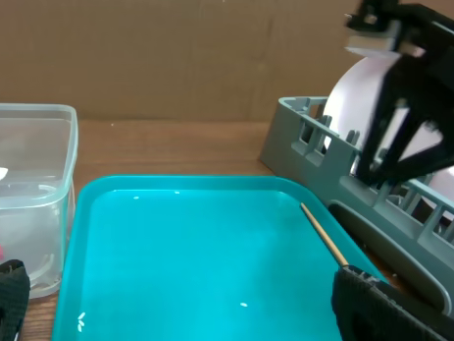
Operator: Please estimate how far the teal tray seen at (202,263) lies ahead of the gripper tips along its pointing axis. Use inches. Format: JSON
Robot: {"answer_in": 6.7}
Operator: How far must the arm move sideways so the gripper is aligned with the teal tray in inches? Format: JSON Positive means right.
Robot: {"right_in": 0.8}
